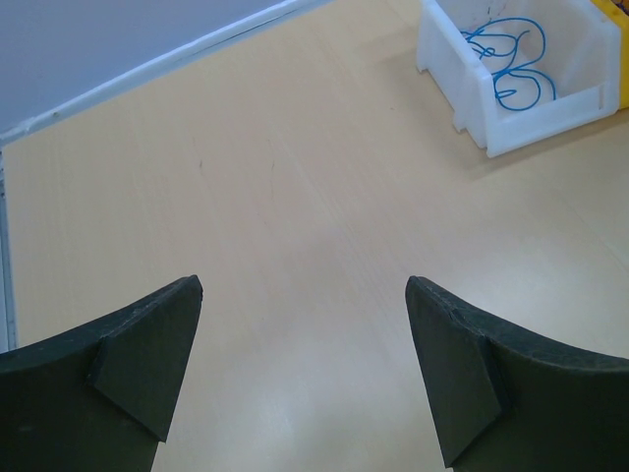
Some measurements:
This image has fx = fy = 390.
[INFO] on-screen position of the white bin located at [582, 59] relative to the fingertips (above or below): above
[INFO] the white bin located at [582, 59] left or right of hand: right
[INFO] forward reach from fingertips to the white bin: 10.4 inches
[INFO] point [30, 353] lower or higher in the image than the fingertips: lower
